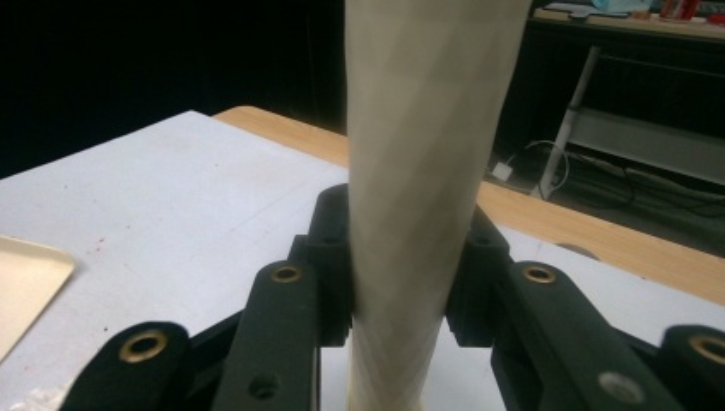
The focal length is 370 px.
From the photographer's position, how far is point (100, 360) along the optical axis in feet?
0.178

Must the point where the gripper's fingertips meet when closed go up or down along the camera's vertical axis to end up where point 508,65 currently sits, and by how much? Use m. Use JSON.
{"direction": "up", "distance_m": 0.026}

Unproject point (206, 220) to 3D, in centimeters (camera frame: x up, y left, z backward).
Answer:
(-1.4, 14.9, -35.4)

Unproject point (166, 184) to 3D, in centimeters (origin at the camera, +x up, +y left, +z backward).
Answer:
(2.3, 21.3, -40.4)

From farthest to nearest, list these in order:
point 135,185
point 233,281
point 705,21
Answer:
point 705,21 > point 135,185 > point 233,281

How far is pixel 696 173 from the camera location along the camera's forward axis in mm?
1308

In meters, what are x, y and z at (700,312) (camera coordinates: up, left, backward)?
(-0.080, -0.251, -0.274)

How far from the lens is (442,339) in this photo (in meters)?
0.253

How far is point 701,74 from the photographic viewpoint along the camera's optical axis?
1.168 m

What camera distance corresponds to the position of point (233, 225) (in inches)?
13.72

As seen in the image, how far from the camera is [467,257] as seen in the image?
7.7cm

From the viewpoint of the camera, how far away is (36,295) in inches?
10.93

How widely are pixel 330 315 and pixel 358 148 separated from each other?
0.040 meters

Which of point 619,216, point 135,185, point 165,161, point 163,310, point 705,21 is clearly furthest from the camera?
point 619,216

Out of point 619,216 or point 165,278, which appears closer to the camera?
point 165,278

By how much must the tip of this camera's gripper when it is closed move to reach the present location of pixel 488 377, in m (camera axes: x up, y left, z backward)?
(-0.101, -0.070, -0.120)

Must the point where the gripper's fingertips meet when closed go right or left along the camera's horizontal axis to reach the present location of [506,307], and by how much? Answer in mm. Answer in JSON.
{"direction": "right", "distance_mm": 19}

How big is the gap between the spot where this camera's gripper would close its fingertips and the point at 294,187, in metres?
0.301

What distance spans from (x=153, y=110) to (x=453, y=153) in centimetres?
122.8

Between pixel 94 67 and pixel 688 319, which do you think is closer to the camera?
pixel 688 319

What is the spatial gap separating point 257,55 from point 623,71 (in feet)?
4.166

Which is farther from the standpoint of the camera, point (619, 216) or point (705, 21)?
point (619, 216)

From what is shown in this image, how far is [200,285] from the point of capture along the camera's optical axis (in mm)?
289

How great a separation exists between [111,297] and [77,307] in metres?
0.022

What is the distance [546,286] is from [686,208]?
1944 mm

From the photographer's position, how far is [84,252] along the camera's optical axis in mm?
316
